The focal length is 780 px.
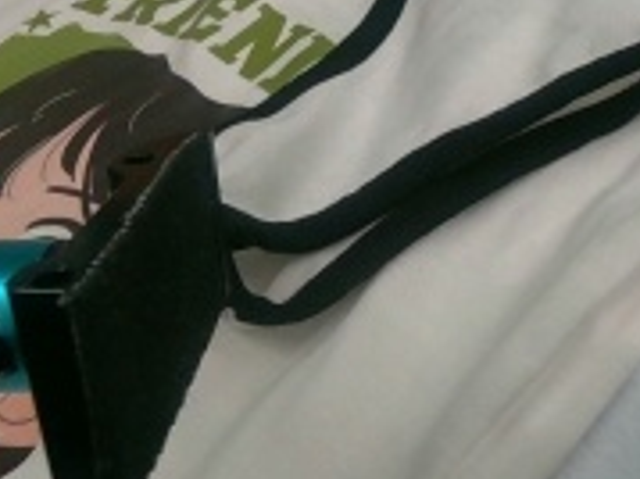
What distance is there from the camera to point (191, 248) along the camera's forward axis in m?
0.097

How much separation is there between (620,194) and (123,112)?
0.139 m

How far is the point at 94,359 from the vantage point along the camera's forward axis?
74 mm

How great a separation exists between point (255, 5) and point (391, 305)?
13.4 centimetres

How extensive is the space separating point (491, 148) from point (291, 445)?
76 millimetres

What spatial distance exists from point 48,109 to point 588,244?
0.166 metres

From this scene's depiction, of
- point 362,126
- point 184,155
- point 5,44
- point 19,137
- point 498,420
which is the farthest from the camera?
point 5,44

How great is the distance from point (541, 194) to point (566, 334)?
38mm

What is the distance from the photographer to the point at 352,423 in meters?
0.135

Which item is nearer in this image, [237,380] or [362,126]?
[237,380]

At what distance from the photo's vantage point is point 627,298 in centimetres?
13.6

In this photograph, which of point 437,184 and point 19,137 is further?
point 19,137

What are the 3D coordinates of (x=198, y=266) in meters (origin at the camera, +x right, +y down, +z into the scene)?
(-0.015, 0.003, 0.100)

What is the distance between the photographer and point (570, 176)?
0.162 metres

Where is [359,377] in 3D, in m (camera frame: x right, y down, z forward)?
(0.007, 0.024, 0.141)

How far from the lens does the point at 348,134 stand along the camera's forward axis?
0.620ft

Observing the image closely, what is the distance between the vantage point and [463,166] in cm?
16.6

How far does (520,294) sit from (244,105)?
0.100 m

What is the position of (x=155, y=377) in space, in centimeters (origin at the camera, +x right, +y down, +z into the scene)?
(-1.7, 1.4, 8.7)

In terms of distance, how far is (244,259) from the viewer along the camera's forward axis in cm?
17.0

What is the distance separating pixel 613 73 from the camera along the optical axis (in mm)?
164

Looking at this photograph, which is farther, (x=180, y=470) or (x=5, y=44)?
(x=5, y=44)

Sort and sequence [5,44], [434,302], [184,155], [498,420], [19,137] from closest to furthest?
[184,155] → [498,420] → [434,302] → [19,137] → [5,44]
